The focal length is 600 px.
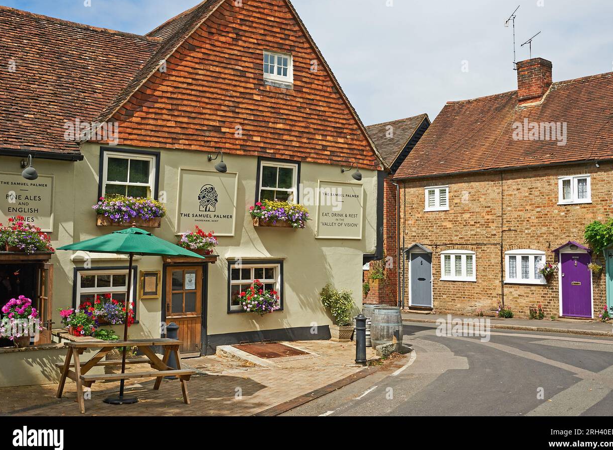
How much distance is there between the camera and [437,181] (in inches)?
1073

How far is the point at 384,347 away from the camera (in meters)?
13.8

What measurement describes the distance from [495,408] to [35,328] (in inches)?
320

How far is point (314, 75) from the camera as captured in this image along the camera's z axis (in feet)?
55.0

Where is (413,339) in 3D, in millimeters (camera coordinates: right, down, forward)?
(3237, 3433, 18013)

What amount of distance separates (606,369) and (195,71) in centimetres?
1127

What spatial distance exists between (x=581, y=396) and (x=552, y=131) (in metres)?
17.7

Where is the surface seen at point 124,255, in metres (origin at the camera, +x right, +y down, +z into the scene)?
(-3.95, 0.67, 13.07)

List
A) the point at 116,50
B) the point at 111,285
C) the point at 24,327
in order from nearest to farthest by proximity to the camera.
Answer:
the point at 24,327
the point at 111,285
the point at 116,50

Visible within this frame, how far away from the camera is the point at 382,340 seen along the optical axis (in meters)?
14.5

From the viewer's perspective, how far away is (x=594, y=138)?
22.8 m

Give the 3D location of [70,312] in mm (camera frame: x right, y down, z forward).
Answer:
(-4741, 1766, 12116)

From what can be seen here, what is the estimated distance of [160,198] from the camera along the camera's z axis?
1390 centimetres

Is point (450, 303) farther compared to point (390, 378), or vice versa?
point (450, 303)

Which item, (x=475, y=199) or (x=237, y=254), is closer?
(x=237, y=254)

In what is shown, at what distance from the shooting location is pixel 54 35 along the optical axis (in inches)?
607

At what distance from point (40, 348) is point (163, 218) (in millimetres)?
4102

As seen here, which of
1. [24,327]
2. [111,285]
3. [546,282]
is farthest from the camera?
[546,282]

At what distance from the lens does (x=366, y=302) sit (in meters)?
30.1

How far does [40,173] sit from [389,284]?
1951 centimetres

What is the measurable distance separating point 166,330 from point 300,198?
537 centimetres

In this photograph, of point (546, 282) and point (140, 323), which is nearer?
point (140, 323)

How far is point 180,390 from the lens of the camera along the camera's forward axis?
10260 mm
